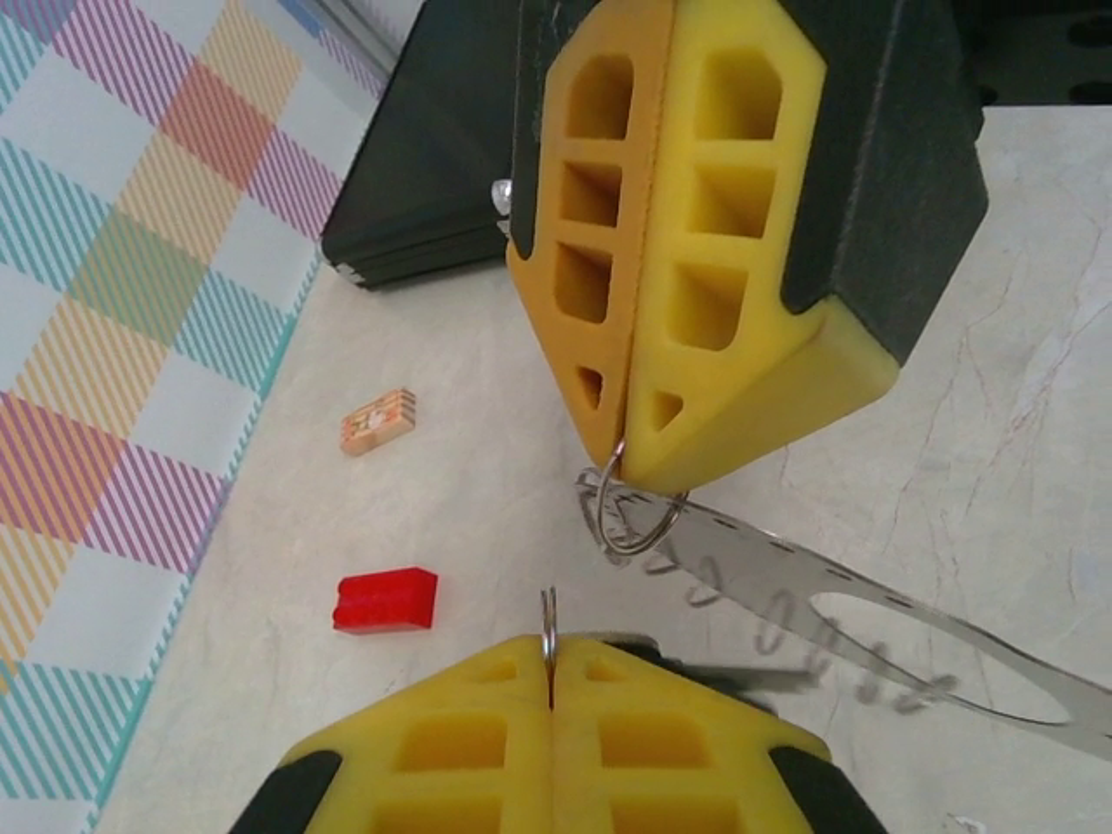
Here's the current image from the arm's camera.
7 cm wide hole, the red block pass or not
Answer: Yes
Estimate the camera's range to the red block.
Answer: Roughly 38.9 cm
